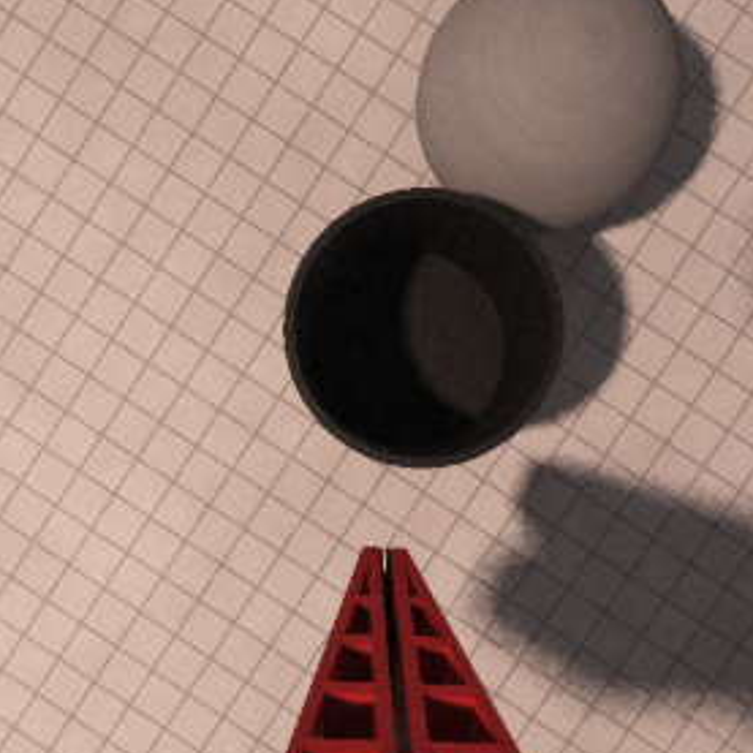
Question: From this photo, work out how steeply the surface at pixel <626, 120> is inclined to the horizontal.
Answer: ~36 degrees

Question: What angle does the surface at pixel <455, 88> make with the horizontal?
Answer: ~53 degrees

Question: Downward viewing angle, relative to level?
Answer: ~86 degrees

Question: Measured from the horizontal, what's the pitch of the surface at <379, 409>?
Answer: ~0 degrees

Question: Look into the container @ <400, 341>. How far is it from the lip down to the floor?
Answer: ~55 millimetres

